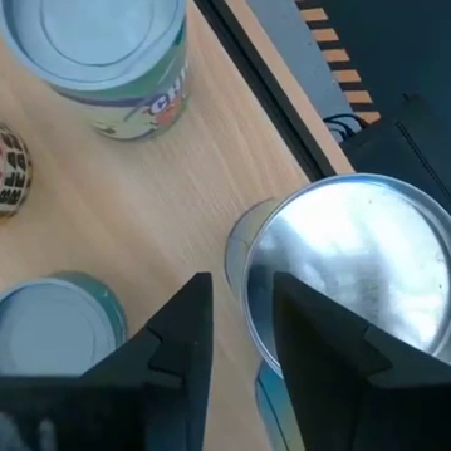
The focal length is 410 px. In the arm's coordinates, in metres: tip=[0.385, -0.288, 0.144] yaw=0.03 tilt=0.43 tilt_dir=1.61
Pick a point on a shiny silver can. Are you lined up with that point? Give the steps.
Shiny silver can: pixel (358, 234)
Where the gripper would land: (234, 290)
Offset right in the picture ≈ 0.036 m
Offset up in the picture ≈ 0.016 m
Picture right, in the arm's axes = (cos(yaw), sin(yaw)) = (cos(0.03), sin(0.03)) = (1.000, 0.030)
Picture up, in the arm's axes = (-sin(yaw), cos(yaw)) = (-0.030, 1.000)
Move = offset right · picture right + offset up · picture up = 0.036 · (1.000, 0.030) + 0.016 · (-0.030, 1.000) = (0.036, 0.017) m
New position = tip + move = (0.385, -0.288) + (0.036, 0.017) = (0.421, -0.271) m
Length of the move = √(0.036² + 0.017²) = 0.040 m
Lined up (within 0.02 m)? 0.040 ≥ 0.02, so no
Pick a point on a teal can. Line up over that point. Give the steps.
Teal can: pixel (102, 48)
Where the gripper would land: (234, 290)
Offset right in the picture ≈ -0.045 m
Offset up in the picture ≈ 0.079 m
Picture right, in the arm's axes = (cos(yaw), sin(yaw)) = (cos(0.03), sin(0.03)) = (1.000, 0.030)
Picture up, in the arm's axes = (-sin(yaw), cos(yaw)) = (-0.030, 1.000)
Move = offset right · picture right + offset up · picture up = -0.045 · (1.000, 0.030) + 0.079 · (-0.030, 1.000) = (-0.047, 0.078) m
New position = tip + move = (0.385, -0.288) + (-0.047, 0.078) = (0.338, -0.210) m
Length of the move = √((-0.047)² + 0.078²) = 0.091 m
Lined up before moving (within 0.02 m)? 0.091 ≥ 0.02, so no
